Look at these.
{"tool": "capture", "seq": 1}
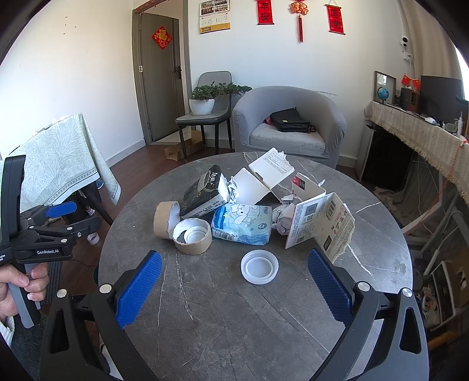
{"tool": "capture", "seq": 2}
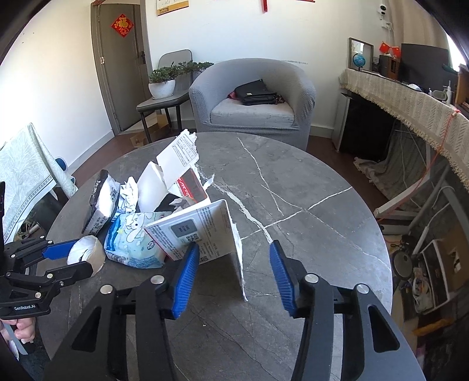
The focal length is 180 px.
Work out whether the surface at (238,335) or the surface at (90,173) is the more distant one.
The surface at (90,173)
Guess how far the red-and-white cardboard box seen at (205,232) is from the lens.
11.0 centimeters
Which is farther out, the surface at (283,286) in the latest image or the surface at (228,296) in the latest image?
The surface at (228,296) in the latest image
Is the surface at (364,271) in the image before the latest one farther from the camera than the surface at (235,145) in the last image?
No
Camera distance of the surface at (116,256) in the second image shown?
14.4 centimeters
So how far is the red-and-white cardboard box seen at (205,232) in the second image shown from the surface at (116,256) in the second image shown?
11.1 centimeters
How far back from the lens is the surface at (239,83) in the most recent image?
118.2 centimeters
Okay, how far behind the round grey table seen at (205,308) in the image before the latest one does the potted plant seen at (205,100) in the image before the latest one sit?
113.6 centimeters
